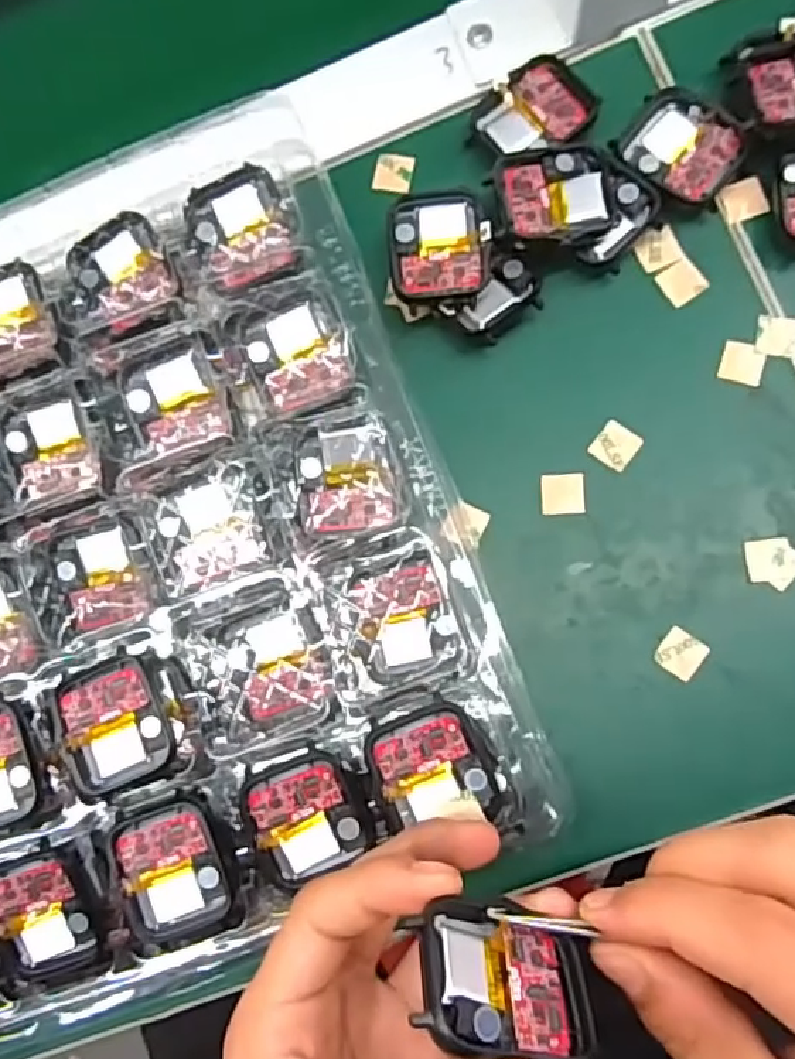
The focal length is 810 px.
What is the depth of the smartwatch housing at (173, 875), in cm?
28.2
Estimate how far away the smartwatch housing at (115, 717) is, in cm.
28.4
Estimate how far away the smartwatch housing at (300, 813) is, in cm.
27.3
